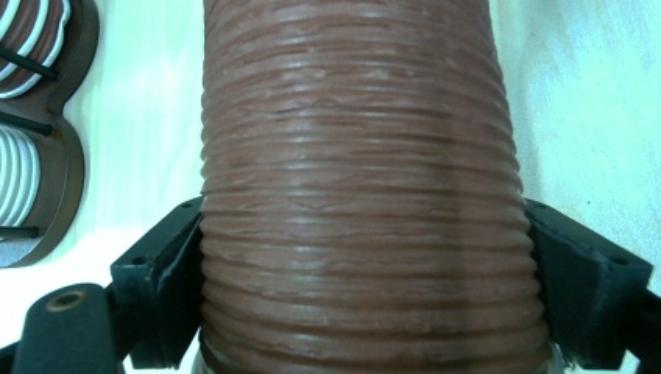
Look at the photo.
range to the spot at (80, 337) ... 4.9 centimeters
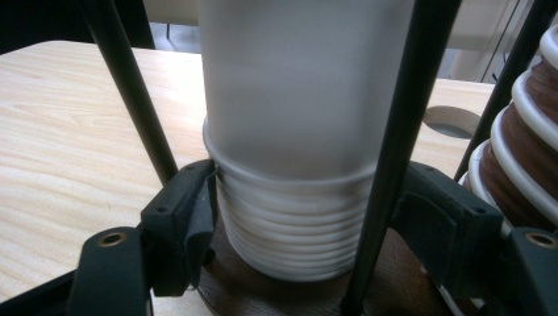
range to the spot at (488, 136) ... 10.8 centimeters
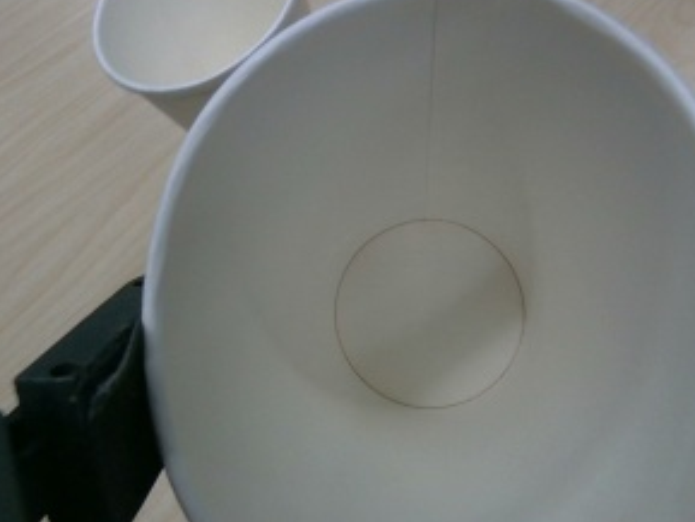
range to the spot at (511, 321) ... 14.8 centimeters
